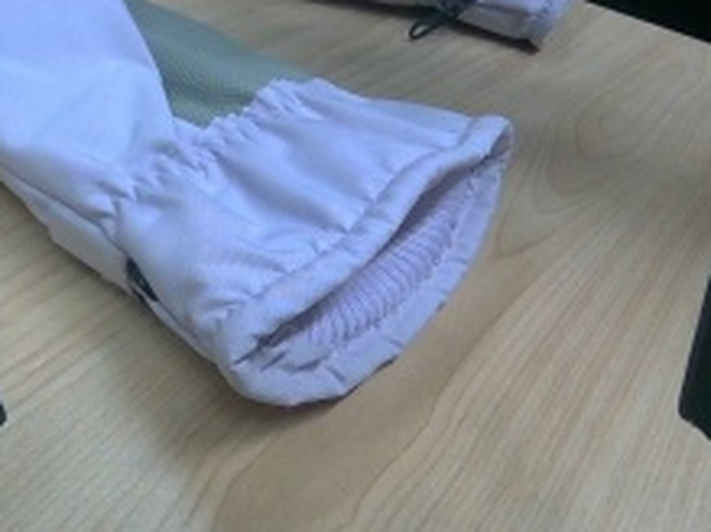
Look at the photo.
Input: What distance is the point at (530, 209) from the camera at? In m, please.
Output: Somewhere near 0.234 meters.
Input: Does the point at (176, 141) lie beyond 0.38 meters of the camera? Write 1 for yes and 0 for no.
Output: 0
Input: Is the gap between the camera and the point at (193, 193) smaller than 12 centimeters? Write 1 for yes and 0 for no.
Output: 0
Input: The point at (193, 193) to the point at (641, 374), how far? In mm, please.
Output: I'd say 120 millimeters.
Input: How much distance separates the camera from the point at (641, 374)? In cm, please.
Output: It's roughly 18.6 centimeters from the lens.
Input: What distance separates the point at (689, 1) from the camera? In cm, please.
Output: 40.8 centimeters, roughly.
